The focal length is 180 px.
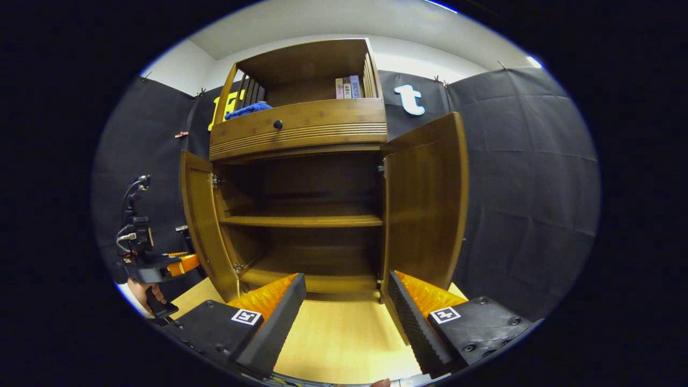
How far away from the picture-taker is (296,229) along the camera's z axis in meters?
0.880

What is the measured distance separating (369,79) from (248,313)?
0.764 meters

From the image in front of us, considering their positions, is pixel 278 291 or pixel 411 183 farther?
pixel 411 183

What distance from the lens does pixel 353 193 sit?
2.795 ft

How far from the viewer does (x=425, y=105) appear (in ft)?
3.036

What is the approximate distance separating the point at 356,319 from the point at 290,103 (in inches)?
44.99

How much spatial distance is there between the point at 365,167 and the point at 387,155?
450 millimetres

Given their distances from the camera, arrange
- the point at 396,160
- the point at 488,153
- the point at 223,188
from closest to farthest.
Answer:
the point at 396,160 < the point at 223,188 < the point at 488,153

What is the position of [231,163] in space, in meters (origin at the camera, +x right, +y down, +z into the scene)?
(-0.416, -0.141, 0.519)

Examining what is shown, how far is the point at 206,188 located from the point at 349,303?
0.689 metres

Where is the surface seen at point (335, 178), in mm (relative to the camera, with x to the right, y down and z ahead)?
(-47, -109, 842)

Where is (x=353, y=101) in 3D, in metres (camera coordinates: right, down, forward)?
(0.024, -0.296, 0.402)

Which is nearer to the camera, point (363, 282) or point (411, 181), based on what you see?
point (411, 181)

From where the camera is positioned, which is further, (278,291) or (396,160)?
(396,160)

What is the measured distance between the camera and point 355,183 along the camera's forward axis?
845mm

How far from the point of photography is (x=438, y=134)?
18.1cm

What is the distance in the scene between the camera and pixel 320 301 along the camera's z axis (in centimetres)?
56.3

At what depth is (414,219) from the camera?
0.284 m

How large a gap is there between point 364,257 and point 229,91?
1.041 m

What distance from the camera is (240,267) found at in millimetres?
553

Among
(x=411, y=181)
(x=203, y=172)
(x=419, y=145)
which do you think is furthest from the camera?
(x=203, y=172)

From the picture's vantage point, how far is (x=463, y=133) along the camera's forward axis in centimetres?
14.5

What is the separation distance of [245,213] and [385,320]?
2.280 ft
